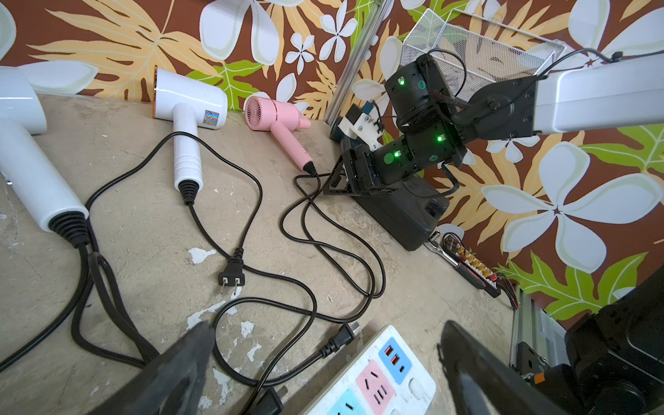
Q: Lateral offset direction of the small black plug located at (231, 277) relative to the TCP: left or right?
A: Left for the small black plug located at (231, 277).
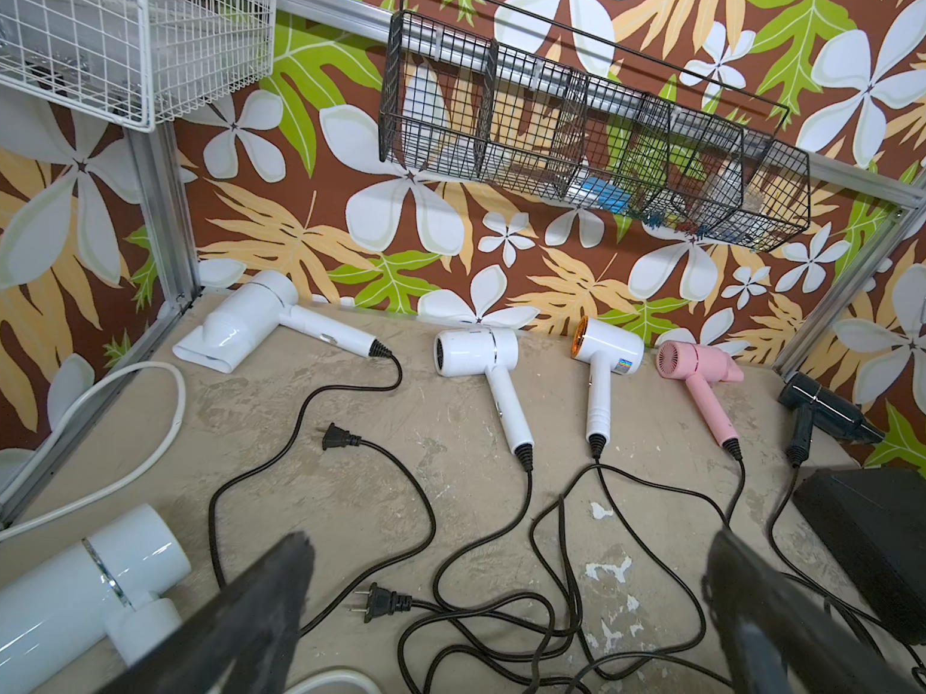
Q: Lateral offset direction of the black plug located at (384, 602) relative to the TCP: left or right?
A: Left for the black plug located at (384, 602).
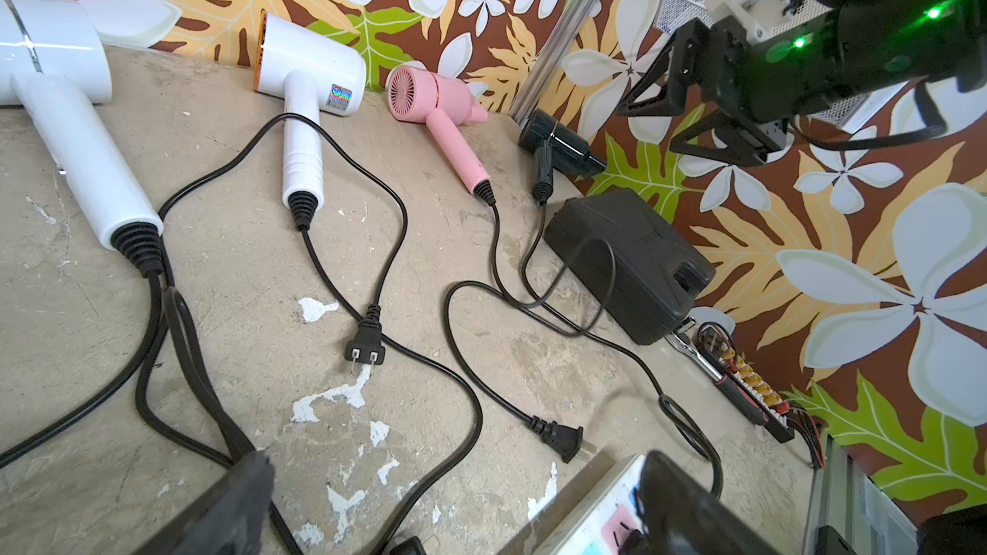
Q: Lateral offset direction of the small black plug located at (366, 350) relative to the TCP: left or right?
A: Left for the small black plug located at (366, 350).
